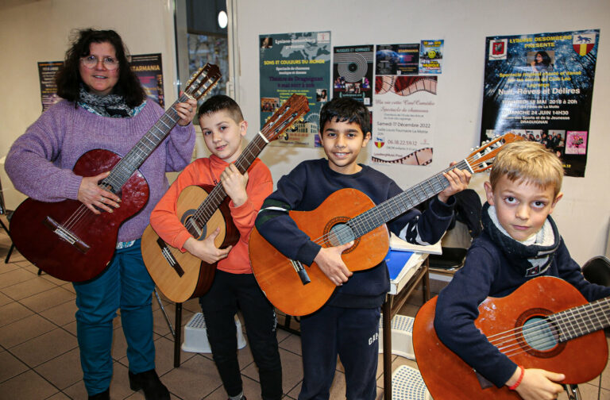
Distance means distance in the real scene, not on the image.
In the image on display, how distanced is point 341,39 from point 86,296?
2.57 metres

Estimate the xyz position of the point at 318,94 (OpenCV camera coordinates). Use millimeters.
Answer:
(112, -902, 3371)

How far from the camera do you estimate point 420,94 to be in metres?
3.00

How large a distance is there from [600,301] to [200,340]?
2.22m

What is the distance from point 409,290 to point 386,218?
833mm

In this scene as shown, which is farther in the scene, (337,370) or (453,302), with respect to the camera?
(337,370)

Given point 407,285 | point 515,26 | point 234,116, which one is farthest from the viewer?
point 515,26

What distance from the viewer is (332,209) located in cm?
162

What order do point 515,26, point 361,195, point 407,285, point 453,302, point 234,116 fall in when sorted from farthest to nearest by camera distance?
point 515,26 → point 407,285 → point 234,116 → point 361,195 → point 453,302

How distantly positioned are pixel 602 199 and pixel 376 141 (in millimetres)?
1582

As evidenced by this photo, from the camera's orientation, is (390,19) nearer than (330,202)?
No

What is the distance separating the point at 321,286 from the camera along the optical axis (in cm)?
159

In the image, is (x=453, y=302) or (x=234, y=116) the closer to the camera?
(x=453, y=302)

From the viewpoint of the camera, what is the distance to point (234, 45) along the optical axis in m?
3.65

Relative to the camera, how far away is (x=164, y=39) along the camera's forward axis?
13.2 feet

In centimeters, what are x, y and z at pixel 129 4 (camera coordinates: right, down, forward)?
(-183, -205, 414)

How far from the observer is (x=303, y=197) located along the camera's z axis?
1.71 m

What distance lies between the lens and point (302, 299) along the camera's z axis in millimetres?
1609

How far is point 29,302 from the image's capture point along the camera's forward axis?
129 inches

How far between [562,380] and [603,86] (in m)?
2.18

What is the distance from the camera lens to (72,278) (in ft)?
5.93

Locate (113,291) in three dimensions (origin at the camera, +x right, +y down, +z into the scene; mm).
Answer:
(-950, 456, 1971)

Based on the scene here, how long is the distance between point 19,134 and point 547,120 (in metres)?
6.23
